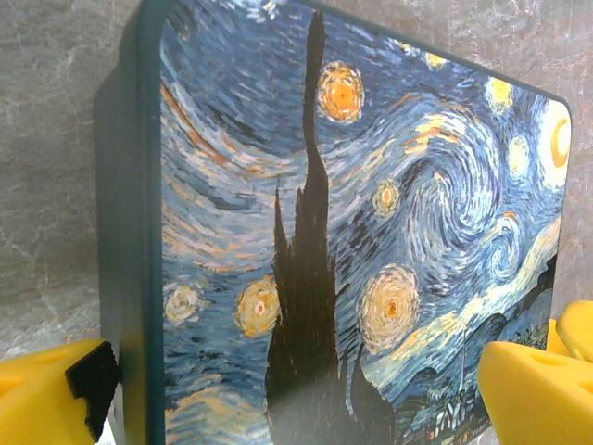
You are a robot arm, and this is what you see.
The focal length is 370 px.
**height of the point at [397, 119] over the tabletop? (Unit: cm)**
Around 7.6 cm

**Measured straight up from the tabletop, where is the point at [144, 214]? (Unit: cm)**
Around 7.4 cm

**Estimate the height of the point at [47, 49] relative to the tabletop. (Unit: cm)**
Around 0.0 cm

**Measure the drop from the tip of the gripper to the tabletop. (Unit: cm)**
Around 6.3 cm

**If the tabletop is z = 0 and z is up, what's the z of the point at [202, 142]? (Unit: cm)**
Around 7.5 cm

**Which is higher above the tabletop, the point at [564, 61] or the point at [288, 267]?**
The point at [288, 267]

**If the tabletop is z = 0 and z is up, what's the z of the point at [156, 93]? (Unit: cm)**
Around 7.5 cm

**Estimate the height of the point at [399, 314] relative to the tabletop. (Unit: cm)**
Around 7.5 cm

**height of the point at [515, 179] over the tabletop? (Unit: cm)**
Around 7.7 cm

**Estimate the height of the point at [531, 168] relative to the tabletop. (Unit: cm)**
Around 7.6 cm

